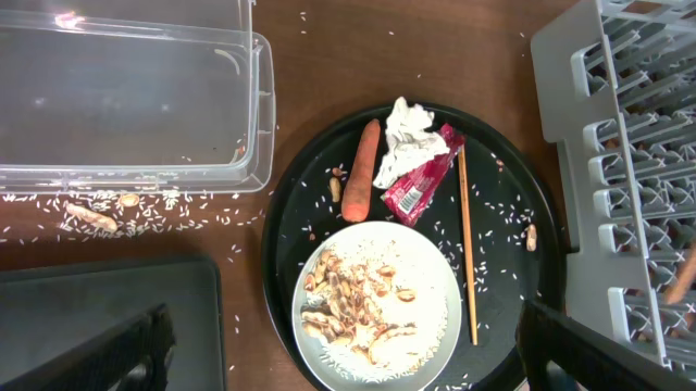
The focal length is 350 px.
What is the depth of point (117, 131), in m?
0.369
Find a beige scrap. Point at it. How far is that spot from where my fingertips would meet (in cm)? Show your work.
Where the fingertips would meet: pixel (345, 320), depth ≈ 9.5 cm
Beige scrap: pixel (94, 221), depth ≈ 35.1 cm
Ahead = object depth - fingertip depth = 35.1 - 9.5 = 25.6 cm
Right of the fingertips ≈ -25.5 cm
Down from the fingertips ≈ -0.9 cm
Straight-line distance = √(ahead² + right² + down²) = √(25.6² + (-25.5)² + (-0.9)²) = 36.1 cm
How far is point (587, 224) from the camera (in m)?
0.421
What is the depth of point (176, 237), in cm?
36.6
